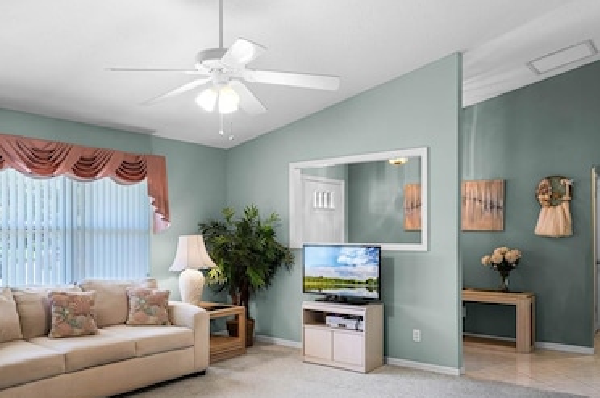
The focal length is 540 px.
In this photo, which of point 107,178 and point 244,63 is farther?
point 107,178

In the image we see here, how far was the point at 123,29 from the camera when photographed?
3617 millimetres

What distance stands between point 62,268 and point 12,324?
983 mm

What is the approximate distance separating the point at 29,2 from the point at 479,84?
4.75 meters

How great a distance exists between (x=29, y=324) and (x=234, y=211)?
2960mm

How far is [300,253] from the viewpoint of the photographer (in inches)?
243

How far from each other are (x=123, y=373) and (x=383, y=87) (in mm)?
3663

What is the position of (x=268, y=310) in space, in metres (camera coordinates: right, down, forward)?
(-0.39, 1.33, 6.36)

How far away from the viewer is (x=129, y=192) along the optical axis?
18.5 ft

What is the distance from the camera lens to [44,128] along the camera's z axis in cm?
481

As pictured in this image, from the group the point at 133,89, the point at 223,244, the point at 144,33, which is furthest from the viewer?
the point at 223,244

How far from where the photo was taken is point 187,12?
354 centimetres

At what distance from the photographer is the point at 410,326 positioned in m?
5.39

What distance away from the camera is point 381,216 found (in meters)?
7.77

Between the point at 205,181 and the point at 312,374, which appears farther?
the point at 205,181

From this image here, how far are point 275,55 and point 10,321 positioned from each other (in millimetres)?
2989

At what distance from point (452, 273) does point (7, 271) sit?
159 inches

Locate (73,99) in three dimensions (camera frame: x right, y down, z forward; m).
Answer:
(-1.98, -0.87, 4.58)

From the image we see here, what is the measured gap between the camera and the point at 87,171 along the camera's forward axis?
5.02 meters

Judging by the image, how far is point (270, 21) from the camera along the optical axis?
153 inches

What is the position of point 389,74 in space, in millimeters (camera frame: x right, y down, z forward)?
(831, -1179, 5425)

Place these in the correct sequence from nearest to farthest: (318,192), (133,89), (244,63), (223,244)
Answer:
(244,63)
(133,89)
(223,244)
(318,192)
